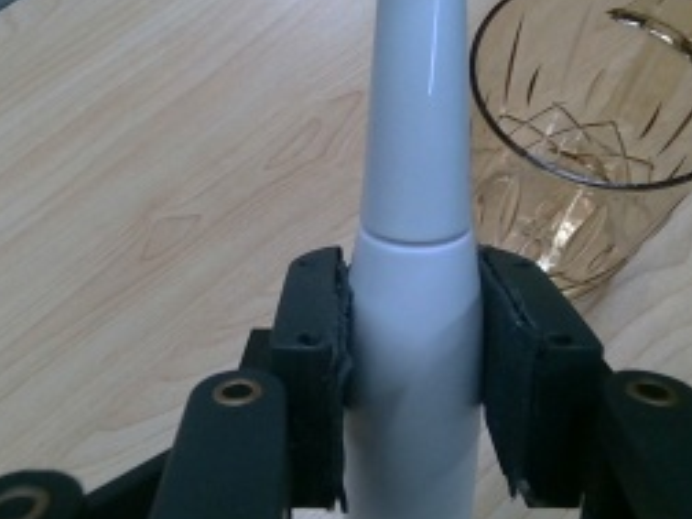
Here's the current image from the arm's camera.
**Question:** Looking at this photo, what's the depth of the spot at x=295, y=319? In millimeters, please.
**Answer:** 82

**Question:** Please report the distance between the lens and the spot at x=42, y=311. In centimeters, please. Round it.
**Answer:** 26

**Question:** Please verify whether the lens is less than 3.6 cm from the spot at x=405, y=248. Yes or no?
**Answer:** No.

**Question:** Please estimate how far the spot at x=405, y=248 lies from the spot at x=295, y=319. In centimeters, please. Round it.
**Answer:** 2

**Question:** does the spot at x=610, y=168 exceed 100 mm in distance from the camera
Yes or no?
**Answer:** Yes.

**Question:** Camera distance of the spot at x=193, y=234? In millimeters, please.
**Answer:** 269

